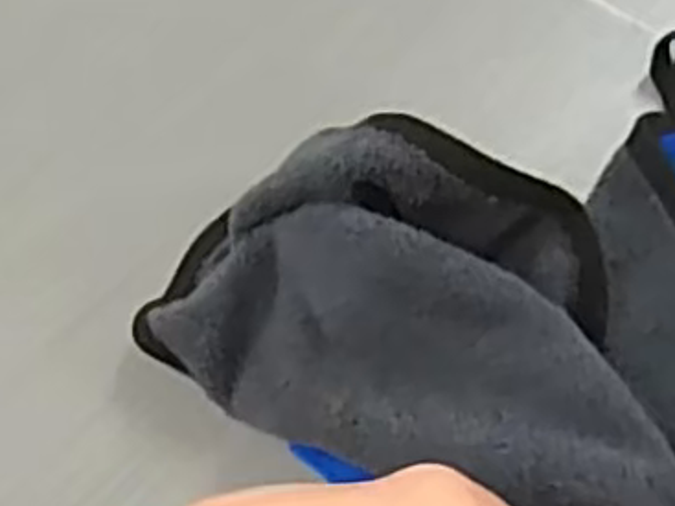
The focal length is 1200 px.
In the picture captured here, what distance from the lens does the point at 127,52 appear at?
41.0 cm

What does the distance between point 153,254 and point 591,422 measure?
0.479 feet

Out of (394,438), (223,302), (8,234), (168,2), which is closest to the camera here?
(394,438)

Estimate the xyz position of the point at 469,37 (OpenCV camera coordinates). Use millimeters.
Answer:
(44, -71, 399)

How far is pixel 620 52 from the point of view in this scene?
1.299ft

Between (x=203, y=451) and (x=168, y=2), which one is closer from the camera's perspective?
(x=203, y=451)

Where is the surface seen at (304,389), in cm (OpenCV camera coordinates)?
(-0.8, 3.3, 29.5)

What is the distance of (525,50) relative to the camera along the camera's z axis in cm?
39.7

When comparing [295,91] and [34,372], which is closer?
[34,372]

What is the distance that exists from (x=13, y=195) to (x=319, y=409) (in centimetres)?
14.2

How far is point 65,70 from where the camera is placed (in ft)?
1.338

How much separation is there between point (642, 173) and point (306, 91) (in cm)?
10.9

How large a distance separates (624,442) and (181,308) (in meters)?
0.118

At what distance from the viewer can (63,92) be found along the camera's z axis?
1.316ft

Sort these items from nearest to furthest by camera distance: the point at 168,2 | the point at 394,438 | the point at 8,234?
the point at 394,438 < the point at 8,234 < the point at 168,2

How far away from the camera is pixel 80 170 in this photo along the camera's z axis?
382 mm

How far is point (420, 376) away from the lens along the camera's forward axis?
0.959ft

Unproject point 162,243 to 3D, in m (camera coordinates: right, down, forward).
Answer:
(-0.053, -0.003, 0.364)

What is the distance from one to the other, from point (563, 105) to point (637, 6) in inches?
2.12

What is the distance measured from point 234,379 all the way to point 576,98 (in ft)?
0.494

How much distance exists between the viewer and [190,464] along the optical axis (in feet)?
1.036

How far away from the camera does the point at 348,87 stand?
1.275 ft

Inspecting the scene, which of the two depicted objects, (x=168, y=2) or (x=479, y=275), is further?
(x=168, y=2)
